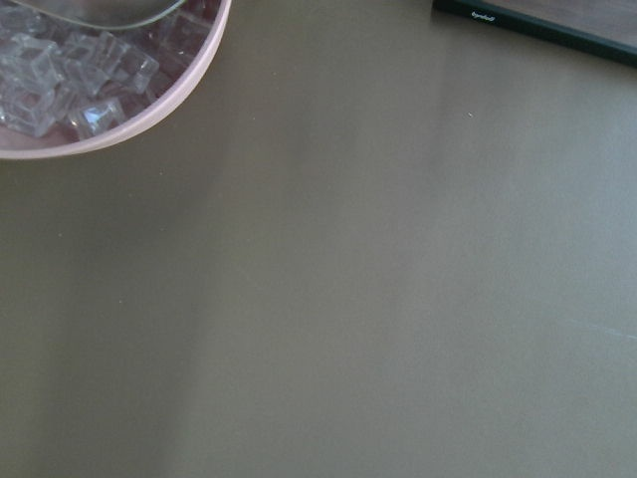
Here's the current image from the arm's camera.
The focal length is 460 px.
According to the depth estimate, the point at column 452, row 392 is 31.9 centimetres from the camera.
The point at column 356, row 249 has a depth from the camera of 31.1 centimetres.
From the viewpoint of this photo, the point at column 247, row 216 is 30.4 centimetres away.
